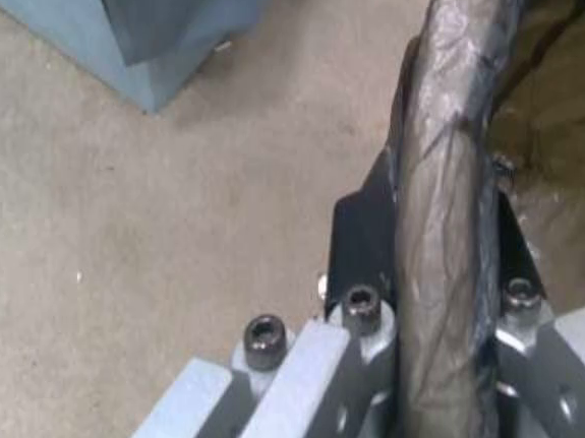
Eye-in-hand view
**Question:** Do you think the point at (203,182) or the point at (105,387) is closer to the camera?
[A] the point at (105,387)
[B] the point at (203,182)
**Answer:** [A]

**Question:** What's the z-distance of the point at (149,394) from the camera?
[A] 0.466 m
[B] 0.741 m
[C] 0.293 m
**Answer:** [A]

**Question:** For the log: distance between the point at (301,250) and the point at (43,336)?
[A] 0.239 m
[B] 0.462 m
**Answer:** [A]

